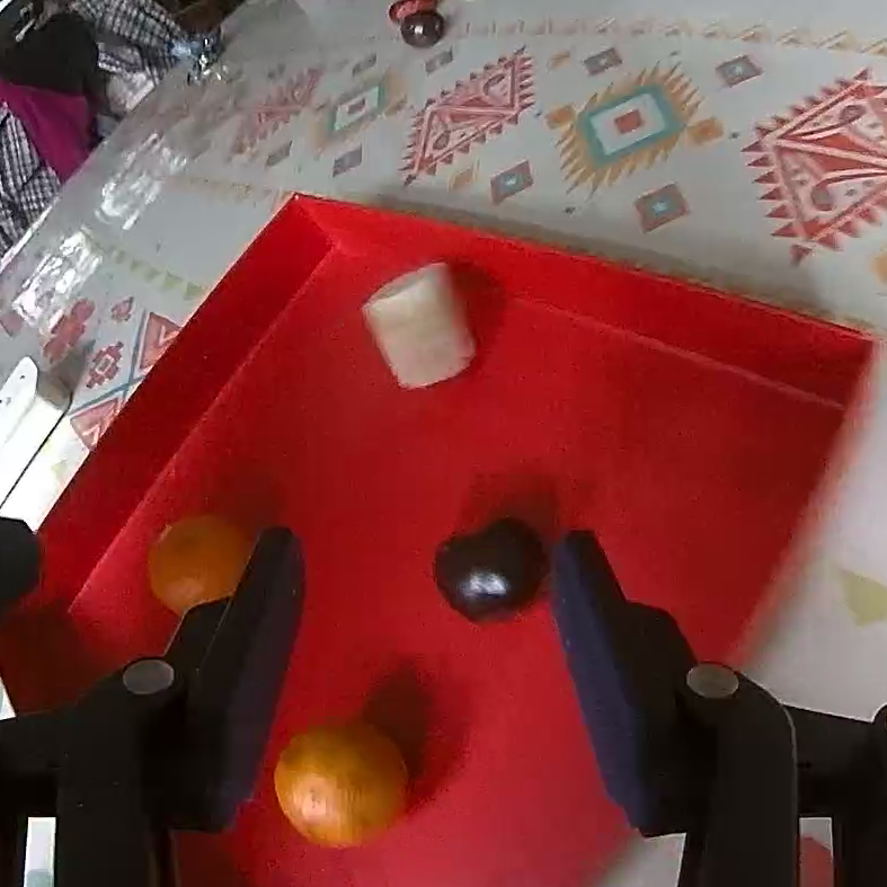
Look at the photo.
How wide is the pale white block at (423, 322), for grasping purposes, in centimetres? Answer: 2.8 cm
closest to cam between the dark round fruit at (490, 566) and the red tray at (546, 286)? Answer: The dark round fruit
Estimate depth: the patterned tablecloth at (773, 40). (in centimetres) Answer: 25.0 cm
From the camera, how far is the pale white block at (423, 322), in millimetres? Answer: 202 mm
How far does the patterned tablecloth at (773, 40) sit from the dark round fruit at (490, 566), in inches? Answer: 9.9 in
